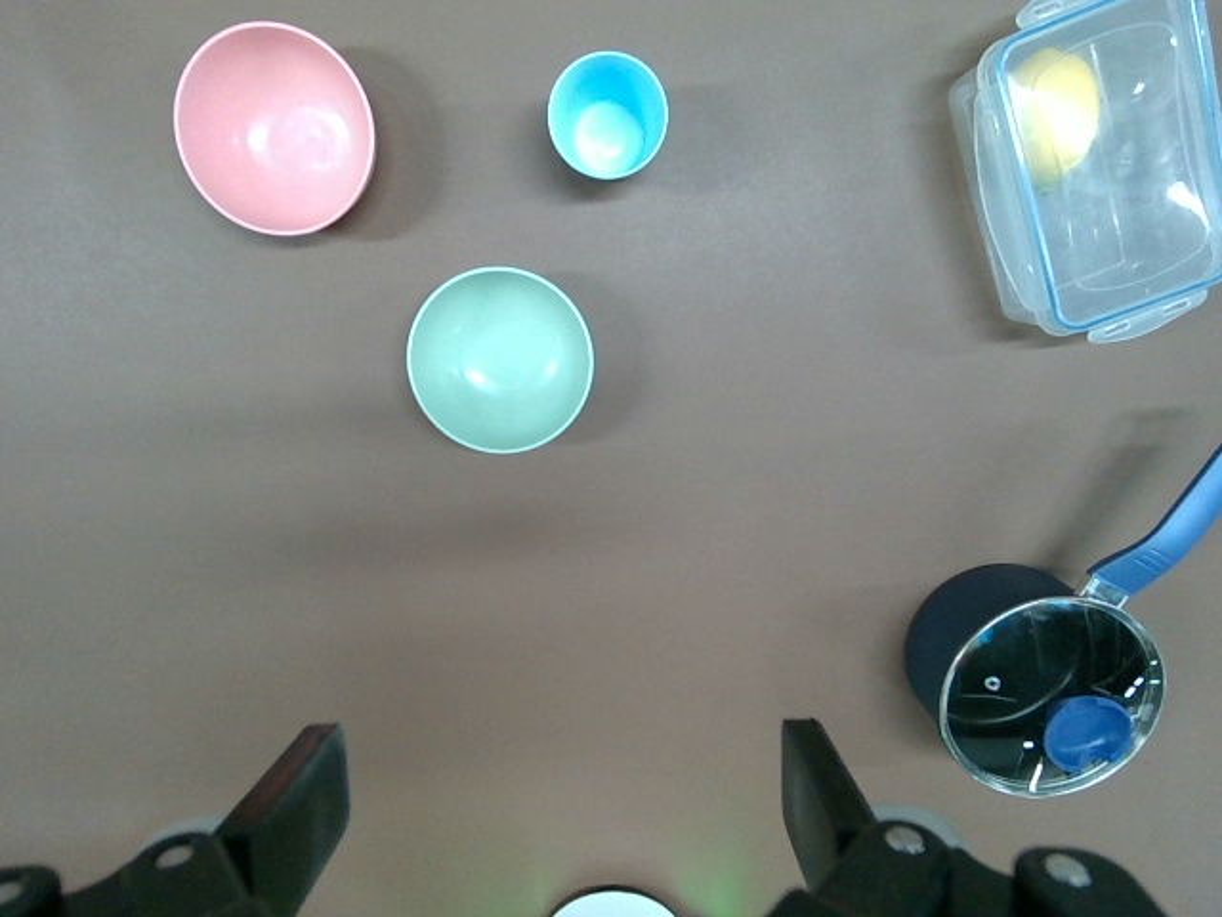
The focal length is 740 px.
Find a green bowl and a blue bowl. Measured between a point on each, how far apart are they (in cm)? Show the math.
Green bowl: pixel (499, 342), depth ≈ 58.0 cm
Blue bowl: pixel (608, 113), depth ≈ 54.4 cm
Gap across the image ≈ 18.5 cm
Depth gap = 58.0 - 54.4 = 3.6 cm
Total distance = √(gap across the image² + depth gap²) = √(18.5² + 3.6²) = 18.8 cm
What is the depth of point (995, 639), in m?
0.556
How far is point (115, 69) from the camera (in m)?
0.542
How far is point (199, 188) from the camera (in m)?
0.513
